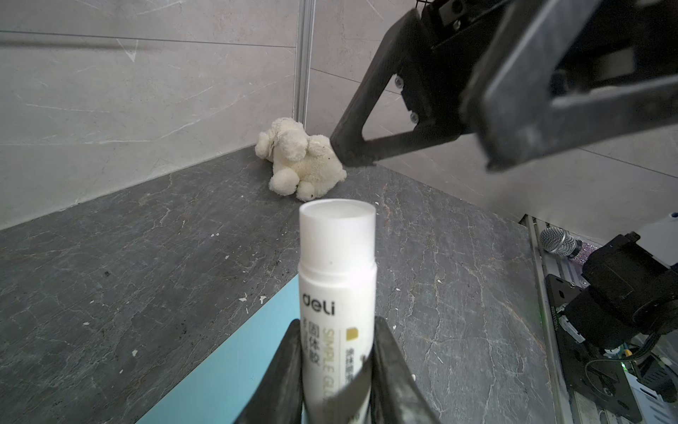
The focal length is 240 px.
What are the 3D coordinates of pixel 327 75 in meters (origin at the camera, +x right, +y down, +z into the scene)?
(-0.034, -0.366, 0.741)

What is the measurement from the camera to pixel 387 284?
1.207 feet

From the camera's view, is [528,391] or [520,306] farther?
[520,306]

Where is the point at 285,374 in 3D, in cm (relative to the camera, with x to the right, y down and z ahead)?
(-1.6, 4.7, 6.9)

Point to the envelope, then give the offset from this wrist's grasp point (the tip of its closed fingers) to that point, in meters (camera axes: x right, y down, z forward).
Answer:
(220, 370), offset (-0.123, 0.114, 0.152)

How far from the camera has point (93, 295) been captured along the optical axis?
0.927 feet

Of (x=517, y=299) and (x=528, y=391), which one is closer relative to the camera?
(x=528, y=391)

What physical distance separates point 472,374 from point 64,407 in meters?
0.410

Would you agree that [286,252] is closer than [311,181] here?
Yes

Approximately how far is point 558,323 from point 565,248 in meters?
0.187

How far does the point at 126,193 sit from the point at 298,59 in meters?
0.569

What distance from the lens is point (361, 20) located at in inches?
24.91

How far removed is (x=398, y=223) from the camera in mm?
496

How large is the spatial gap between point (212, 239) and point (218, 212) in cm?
6.3

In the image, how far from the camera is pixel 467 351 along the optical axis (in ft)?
1.001

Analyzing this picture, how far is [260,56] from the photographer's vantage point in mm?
622

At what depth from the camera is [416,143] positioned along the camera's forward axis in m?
0.126

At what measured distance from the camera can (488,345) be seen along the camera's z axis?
0.317m
